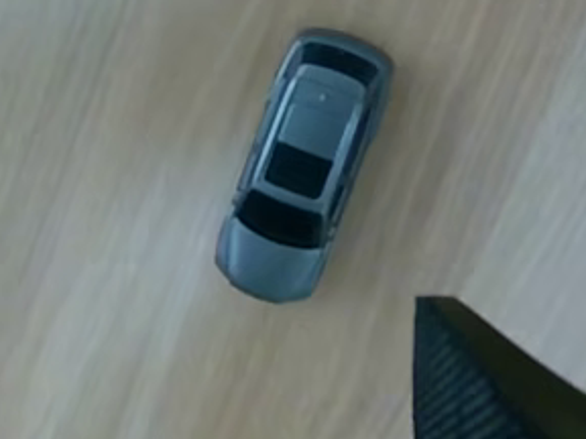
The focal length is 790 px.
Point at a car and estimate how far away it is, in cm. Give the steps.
Position in the image: (326, 102)
Opposite edges: (253, 296), (351, 38)
Span in the image = sqrt((351 - 253)**2 + (296 - 38)**2) = 276 px
Actual span ~ 6.8 cm
Distance = focal length * actual span / span in the image = 790 * 6.8 / 276 = 19.5 cm
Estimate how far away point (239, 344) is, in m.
0.211
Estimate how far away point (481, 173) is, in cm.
20.1
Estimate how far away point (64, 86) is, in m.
0.204
